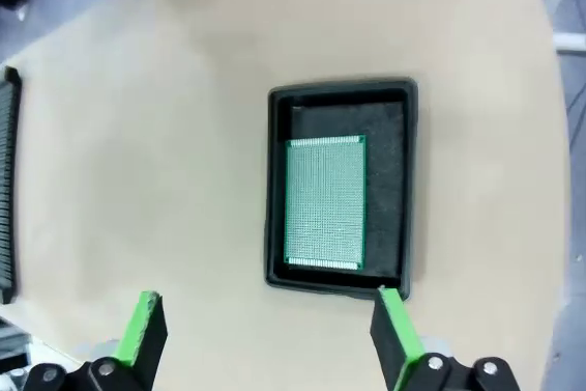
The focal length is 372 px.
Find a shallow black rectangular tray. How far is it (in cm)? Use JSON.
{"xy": [281, 188], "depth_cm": 35.5}
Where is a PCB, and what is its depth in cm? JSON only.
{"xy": [325, 202], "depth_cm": 34.4}
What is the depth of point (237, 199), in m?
0.40
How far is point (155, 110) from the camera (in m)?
0.46
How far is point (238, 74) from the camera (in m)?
0.40
